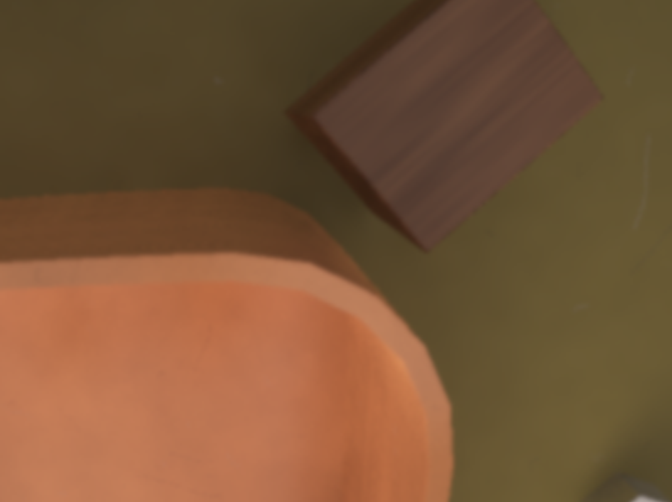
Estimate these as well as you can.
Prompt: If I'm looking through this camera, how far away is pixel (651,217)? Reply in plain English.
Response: The depth is 8.4 inches.

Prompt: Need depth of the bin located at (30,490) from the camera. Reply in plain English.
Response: Maybe 7.7 inches.

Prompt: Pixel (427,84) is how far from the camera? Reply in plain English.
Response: Roughly 5.6 inches.

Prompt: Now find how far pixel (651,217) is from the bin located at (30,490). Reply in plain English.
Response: Just about 8.1 inches.

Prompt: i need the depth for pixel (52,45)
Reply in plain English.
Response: That's 7.0 inches.

